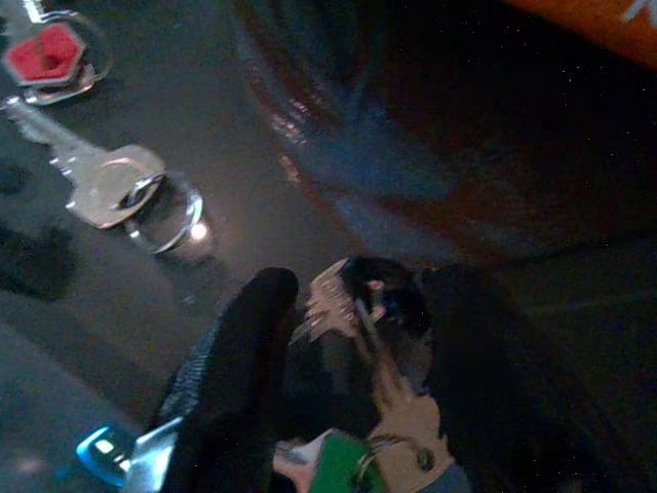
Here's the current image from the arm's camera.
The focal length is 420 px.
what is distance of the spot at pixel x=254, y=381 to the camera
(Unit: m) 0.066 m
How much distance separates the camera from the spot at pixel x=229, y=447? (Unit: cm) 6.1 cm
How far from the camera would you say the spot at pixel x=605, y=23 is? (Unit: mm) 119 mm
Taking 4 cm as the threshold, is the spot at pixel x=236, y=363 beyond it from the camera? Yes
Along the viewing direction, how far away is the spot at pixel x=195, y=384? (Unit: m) 0.065 m
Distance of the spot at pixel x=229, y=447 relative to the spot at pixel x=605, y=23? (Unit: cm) 14.5 cm
